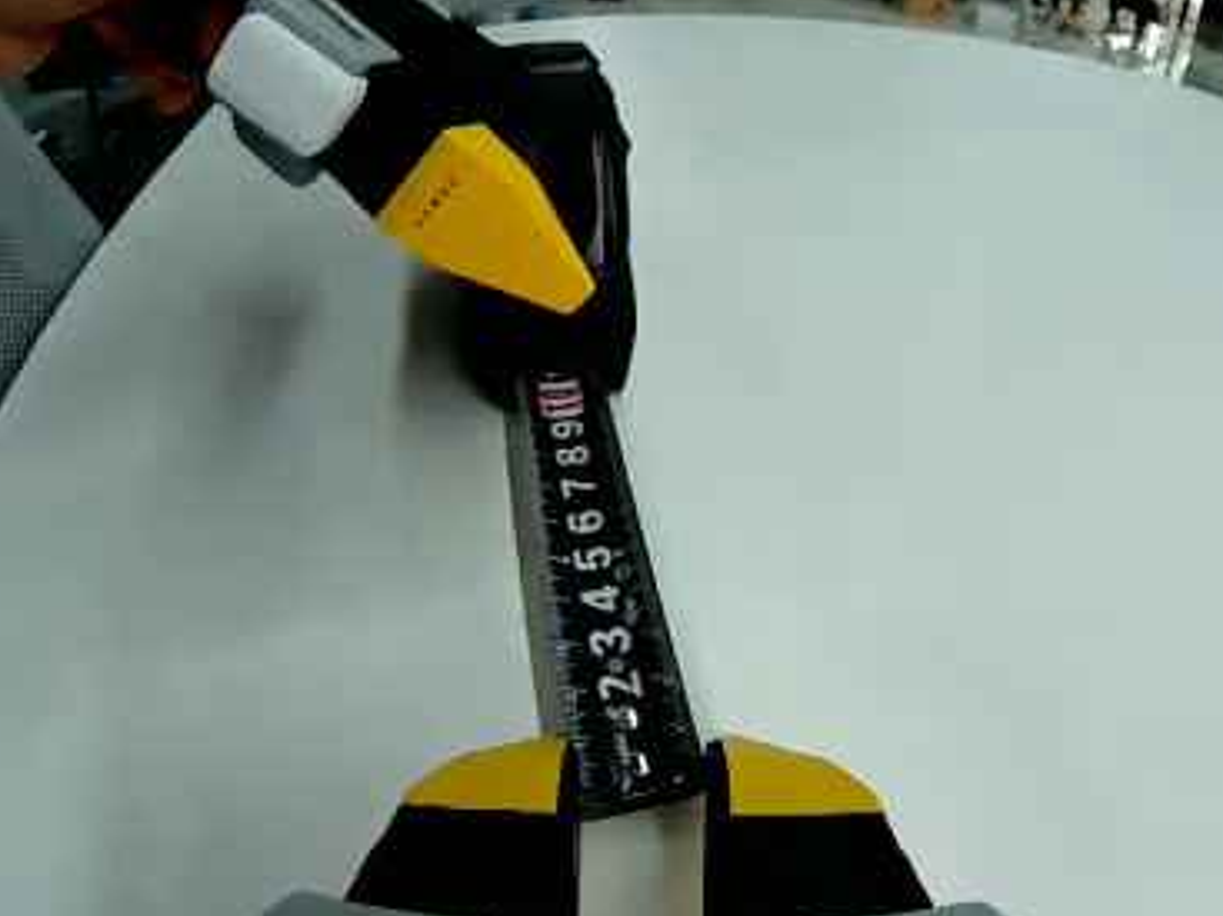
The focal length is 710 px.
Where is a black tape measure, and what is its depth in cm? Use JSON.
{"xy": [611, 667], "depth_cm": 12.0}
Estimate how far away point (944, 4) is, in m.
3.717
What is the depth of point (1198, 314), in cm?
23.8
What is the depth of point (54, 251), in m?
0.261
